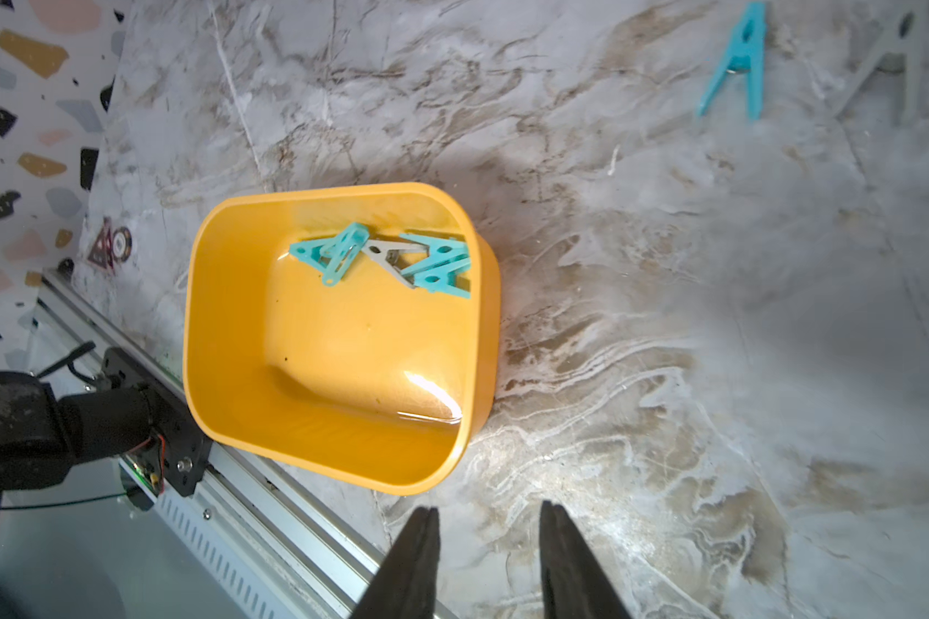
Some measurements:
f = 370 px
Within the frame, could more equal-width items be lined up side by side to the right of the teal clothespin at (745, 53) than to its left?
Answer: no
If the photo were cut along a vertical line running between the grey clothespin at (902, 37) and the teal clothespin at (745, 53), which piece would hold the teal clothespin at (745, 53), the left or right one?
Answer: left
If the gripper must move away from the grey clothespin at (902, 37), should it shift right or left in this view?
Answer: left
